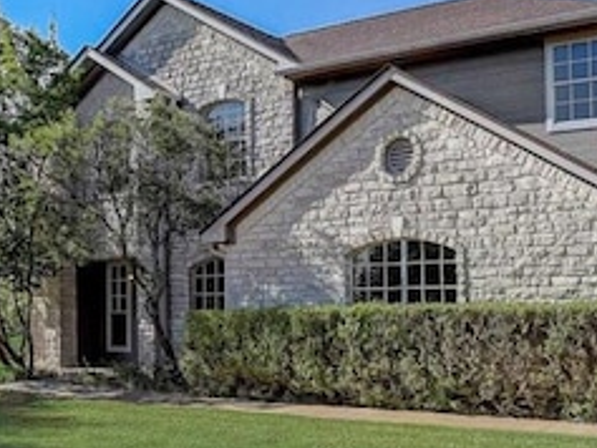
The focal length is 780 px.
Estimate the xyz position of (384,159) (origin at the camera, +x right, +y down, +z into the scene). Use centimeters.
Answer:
(170, -122, 1512)

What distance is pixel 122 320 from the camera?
22.1 metres

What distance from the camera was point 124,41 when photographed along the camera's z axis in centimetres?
2352

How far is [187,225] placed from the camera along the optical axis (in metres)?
18.8

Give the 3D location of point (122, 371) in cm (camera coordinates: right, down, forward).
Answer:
(-390, 346, 1905)

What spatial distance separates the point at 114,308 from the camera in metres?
22.3

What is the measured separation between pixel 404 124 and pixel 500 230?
2849mm

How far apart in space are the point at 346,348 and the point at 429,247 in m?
2.66

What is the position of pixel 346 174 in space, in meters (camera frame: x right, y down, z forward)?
(1.01, -0.95, 15.64)

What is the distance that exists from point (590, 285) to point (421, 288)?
3.41m

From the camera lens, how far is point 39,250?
19303 mm

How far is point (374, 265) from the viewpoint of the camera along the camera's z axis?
50.5 ft

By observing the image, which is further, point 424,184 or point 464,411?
point 424,184

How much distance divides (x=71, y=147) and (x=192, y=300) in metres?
4.43

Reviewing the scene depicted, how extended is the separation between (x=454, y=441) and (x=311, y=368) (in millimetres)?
4662

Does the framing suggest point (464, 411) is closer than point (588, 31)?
Yes

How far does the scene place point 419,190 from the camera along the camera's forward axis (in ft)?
47.8

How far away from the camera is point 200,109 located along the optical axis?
2143cm

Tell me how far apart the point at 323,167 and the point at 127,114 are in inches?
188

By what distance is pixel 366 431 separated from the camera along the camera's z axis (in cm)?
1060
